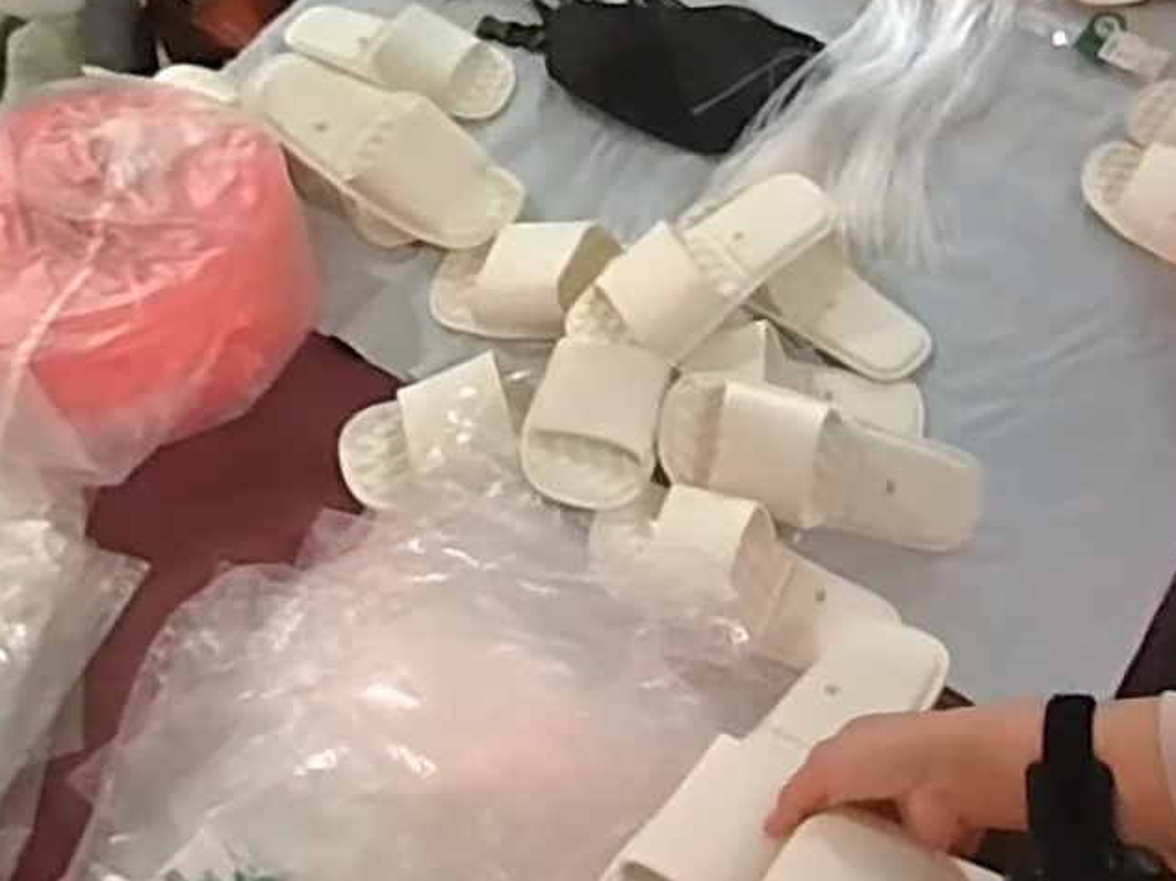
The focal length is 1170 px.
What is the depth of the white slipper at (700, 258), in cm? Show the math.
Edges: (614, 339), (803, 176)
Actual span parallel to the image plane ≈ 19.9 cm
Span in the image = sqrt((803 - 614)^2 + (339 - 176)^2) = 250 px
Depth = focal length * actual span / span in the image = 1170 * 19.9 / 250 = 93.1 cm
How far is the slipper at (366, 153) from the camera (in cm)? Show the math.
Edges: (280, 53), (481, 245)
Actual span parallel to the image plane ≈ 23.7 cm
Span in the image = sqrt((481 - 280)^2 + (245 - 53)^2) = 278 px
Depth = focal length * actual span / span in the image = 1170 * 23.7 / 278 = 99.7 cm
